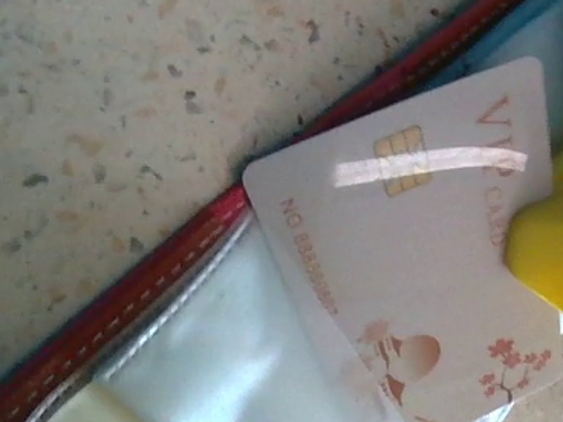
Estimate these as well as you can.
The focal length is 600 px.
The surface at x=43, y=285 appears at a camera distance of 86 mm.
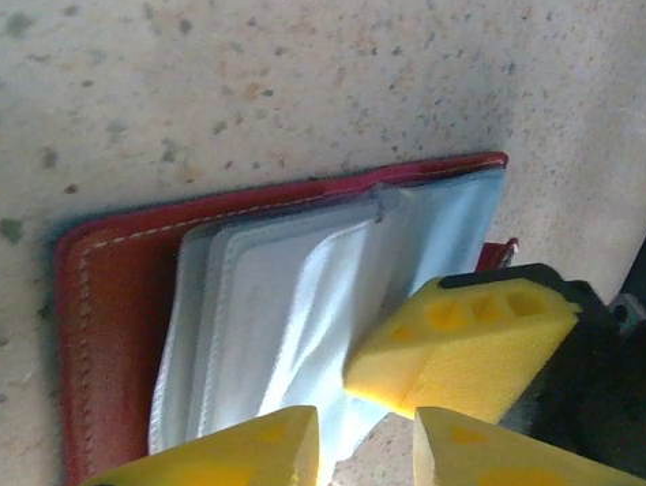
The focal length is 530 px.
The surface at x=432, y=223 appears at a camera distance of 159 mm.
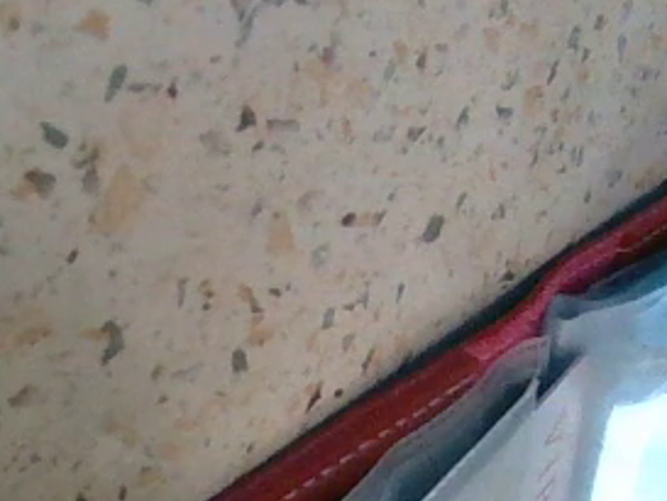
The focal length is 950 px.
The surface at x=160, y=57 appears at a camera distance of 66 mm.
